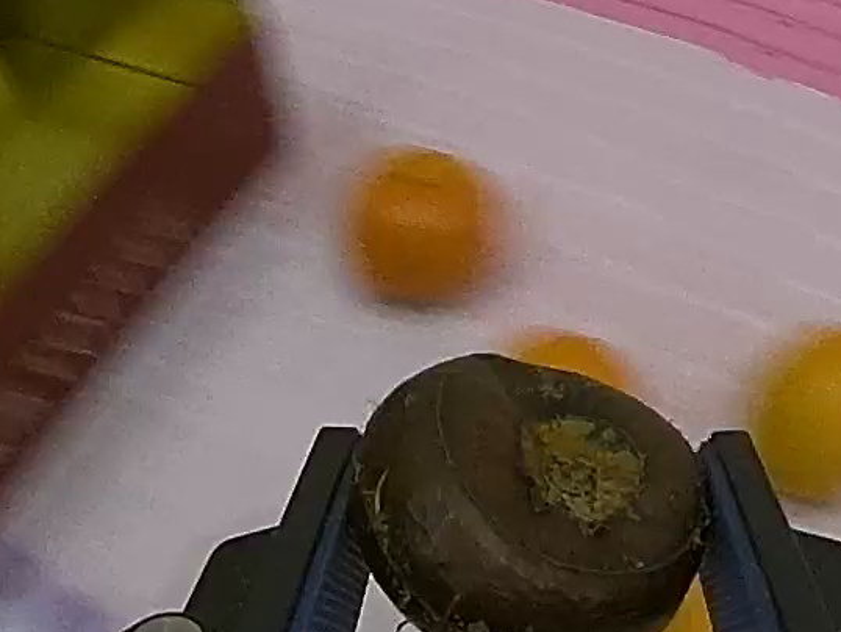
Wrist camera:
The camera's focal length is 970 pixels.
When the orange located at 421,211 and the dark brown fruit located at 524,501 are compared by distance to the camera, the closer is the dark brown fruit.
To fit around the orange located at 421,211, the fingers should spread 37 mm.
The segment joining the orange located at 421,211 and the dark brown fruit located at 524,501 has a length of 143 mm.
